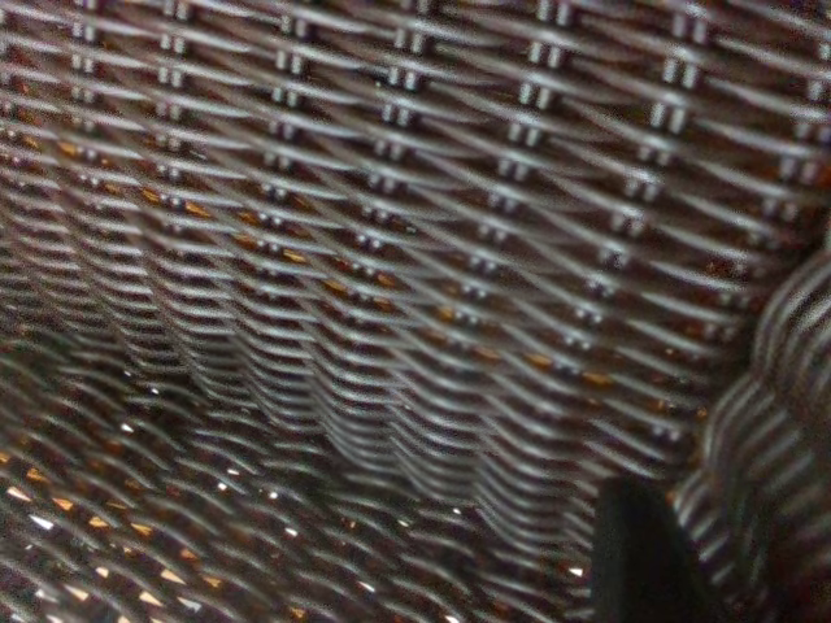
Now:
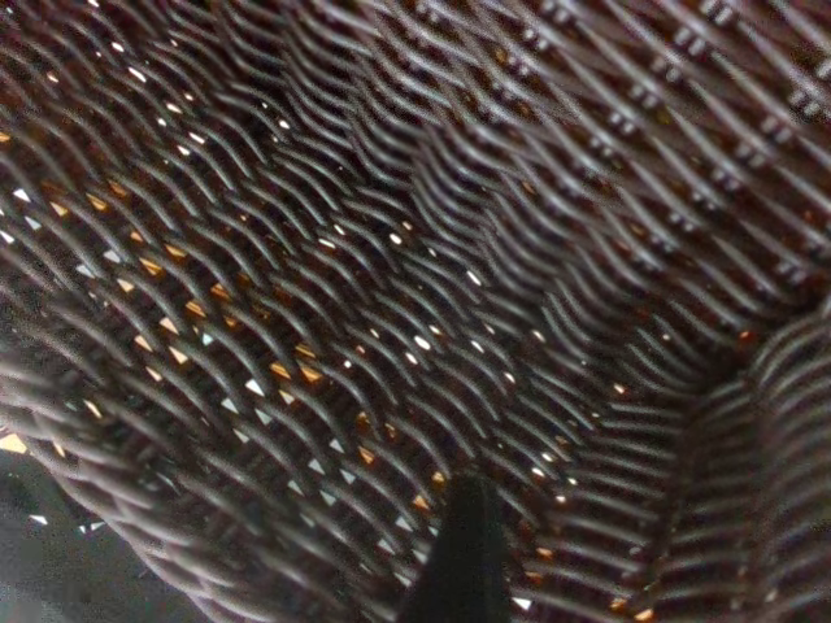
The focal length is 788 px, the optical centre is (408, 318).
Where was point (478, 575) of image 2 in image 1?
on the gripper
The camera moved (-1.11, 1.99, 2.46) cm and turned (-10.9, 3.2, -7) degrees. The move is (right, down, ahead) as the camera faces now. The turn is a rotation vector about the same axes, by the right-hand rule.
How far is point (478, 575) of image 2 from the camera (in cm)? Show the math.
In image 1: it moves with the camera, so can't triangulate
Depth ≈ 9.3 cm
